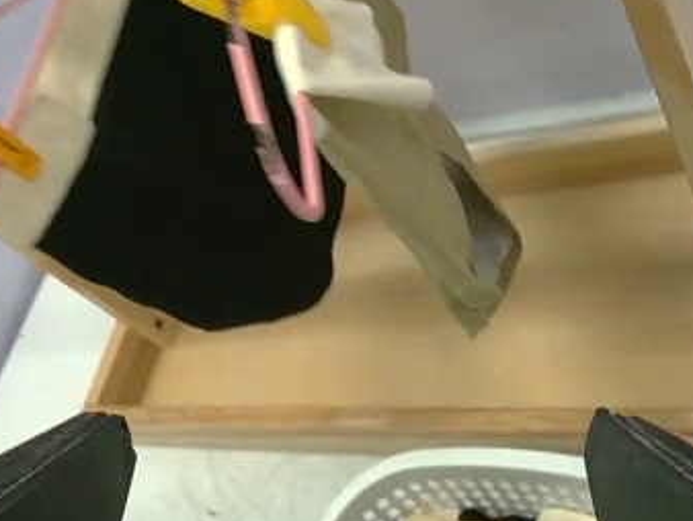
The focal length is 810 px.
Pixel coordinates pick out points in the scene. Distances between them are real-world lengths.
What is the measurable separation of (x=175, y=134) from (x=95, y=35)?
7.0 cm

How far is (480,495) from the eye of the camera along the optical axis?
0.472m

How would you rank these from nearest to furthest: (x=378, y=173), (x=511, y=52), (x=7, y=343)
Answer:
(x=378, y=173), (x=511, y=52), (x=7, y=343)

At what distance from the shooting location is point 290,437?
609 mm

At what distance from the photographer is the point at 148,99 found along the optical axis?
47.2 cm

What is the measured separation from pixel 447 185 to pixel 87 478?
23.6 centimetres

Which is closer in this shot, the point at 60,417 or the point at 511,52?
the point at 511,52

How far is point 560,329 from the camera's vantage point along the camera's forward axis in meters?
0.563

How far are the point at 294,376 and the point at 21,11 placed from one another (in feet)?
1.479

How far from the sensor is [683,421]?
0.435 m

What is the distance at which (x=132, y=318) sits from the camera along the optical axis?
75.0 centimetres

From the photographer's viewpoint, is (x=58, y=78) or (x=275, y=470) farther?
(x=275, y=470)

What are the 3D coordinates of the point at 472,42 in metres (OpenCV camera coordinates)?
(0.105, -0.181, 0.686)

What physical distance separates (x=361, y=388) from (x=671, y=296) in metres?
0.238

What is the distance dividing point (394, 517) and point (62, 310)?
572mm

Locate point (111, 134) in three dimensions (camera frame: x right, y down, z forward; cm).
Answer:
(-12.2, -6.5, 42.7)

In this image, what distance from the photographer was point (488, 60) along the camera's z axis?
2.285 ft

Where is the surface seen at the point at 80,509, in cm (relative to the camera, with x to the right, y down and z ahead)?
(-4.1, 3.9, 12.3)

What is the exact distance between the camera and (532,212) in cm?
63.4

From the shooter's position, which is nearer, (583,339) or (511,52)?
(583,339)

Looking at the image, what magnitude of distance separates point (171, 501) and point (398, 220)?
0.462 m

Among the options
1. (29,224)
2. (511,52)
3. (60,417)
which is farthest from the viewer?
(60,417)

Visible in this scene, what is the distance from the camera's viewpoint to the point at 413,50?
71.0 cm
